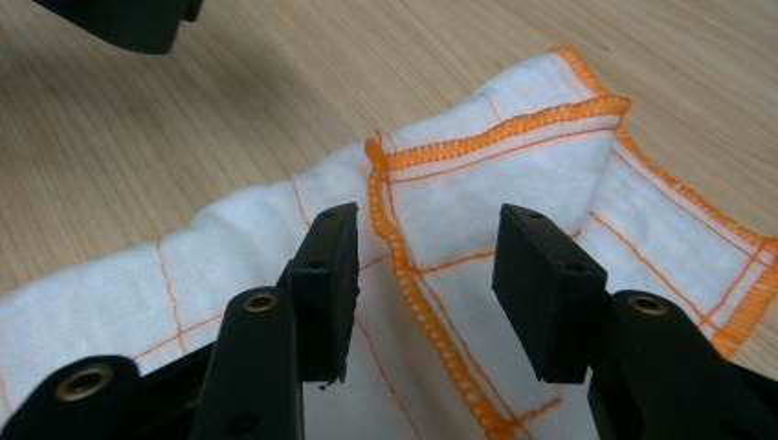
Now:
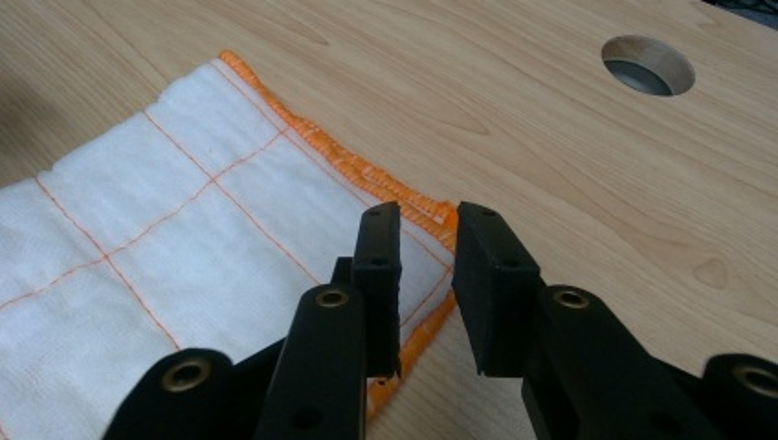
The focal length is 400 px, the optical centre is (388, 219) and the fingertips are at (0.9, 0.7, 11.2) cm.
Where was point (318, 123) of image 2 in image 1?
[626, 129]
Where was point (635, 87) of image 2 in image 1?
out of view
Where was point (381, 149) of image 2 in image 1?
[684, 168]
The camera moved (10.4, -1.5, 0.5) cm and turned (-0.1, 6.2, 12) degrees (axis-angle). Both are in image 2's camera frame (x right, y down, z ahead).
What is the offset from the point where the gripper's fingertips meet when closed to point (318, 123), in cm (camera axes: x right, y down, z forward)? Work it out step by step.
Match in image 1: (626, 129)
Lens distortion: small
Without the rotation = (626, 129) rotated by (0.1, -6.2, -12) degrees = (549, 92)
Shift in x = 549 − 318 = 231 px
Pixels from centre = 549 − 388 = 161 px
Depth = (focal length × move right − pixels from centre × move ahead) / shift = (400 × 10.4 − 161 × 0.5) / 231 = (4160 − 80.5) / 231 = 4079.5 / 231 = 17.7 cm
Right of the camera = (x − centre x) × depth / focal length = (318 − 388) × 17.7 / 400 = -3.1 cm
Down from the camera = (y − centre y) × depth / focal length = (123 − 219) × 17.7 / 400 = -4.2 cm
Offset = (right, down, depth) − fingertips = (-3.1, -4.2, 17.7) − (0.9, 0.7, 11.2) = (-4.0, -4.9, 6.5) cm
Would the fingertips close on that exact spot? no
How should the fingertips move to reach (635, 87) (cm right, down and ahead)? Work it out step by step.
Match in image 1: out of view, so can't triangulate
Depth by eye ≈ 22.6 cm
Right of the camera ≈ 14.1 cm
Down from the camera ≈ -7.6 cm
Offset = (right, down, depth) − fingertips = (14.1, -7.6, 22.6) − (0.9, 0.7, 11.2) = (13.2, -8.3, 11.4) cm
Would the fingertips close on that exact spot? no
